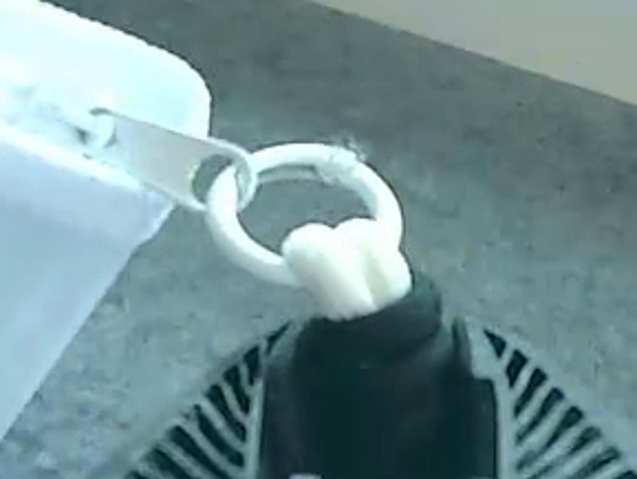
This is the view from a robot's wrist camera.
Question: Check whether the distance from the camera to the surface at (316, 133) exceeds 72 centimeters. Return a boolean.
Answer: false

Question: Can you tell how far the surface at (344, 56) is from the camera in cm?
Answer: 50 centimeters

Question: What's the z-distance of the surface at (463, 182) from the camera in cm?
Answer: 43 centimeters

